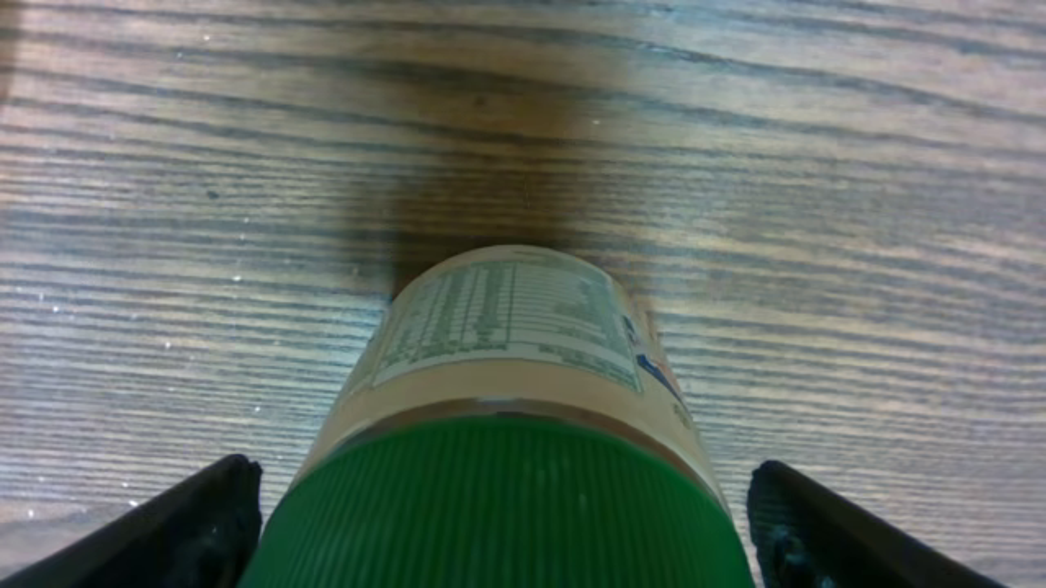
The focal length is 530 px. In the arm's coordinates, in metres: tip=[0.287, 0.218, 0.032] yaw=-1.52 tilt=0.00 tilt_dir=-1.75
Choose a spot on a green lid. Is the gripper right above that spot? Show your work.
Green lid: at (478, 500)
Going straight down, the gripper lands at: (517, 366)
Offset right in the picture ≈ -0.004 m
Offset up in the picture ≈ 0.028 m (measured parallel to the ground, though from here the point appears below the landing spot)
Picture right, in the arm's axes = (cos(yaw), sin(yaw)) = (cos(-1.52), sin(-1.52)) = (0.051, -0.999)
Picture up, in the arm's axes = (-sin(yaw), cos(yaw)) = (0.999, 0.051)
Move = offset right × picture right + offset up × picture up = -0.004 × (0.051, -0.999) + 0.028 × (0.999, 0.051) = (0.028, 0.005) m
Goal = tip + move = (0.287, 0.218) + (0.028, 0.005) = (0.315, 0.223) m
Distance to move = √(0.028² + 0.005²) = 0.028 m
Lined up (within 0.02 m)? 0.028 ≥ 0.02, so no
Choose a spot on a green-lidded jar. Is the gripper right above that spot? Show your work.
Green-lidded jar: at (507, 471)
Going straight down, the gripper lands at: (517, 366)
Offset right in the picture ≈ -0.001 m
Offset up in the picture ≈ 0.028 m (measured parallel to the ground, though from here the point appears below the landing spot)
Picture right, in the arm's axes = (cos(yaw), sin(yaw)) = (cos(-1.52), sin(-1.52)) = (0.051, -0.999)
Picture up, in the arm's axes = (-sin(yaw), cos(yaw)) = (0.999, 0.051)
Move = offset right × picture right + offset up × picture up = -0.001 × (0.051, -0.999) + 0.028 × (0.999, 0.051) = (0.028, 0.002) m
Goal = tip + move = (0.287, 0.218) + (0.028, 0.002) = (0.315, 0.220) m
Distance to move = √(0.028² + 0.002²) = 0.028 m
Lined up (within 0.02 m)? 0.028 ≥ 0.02, so no
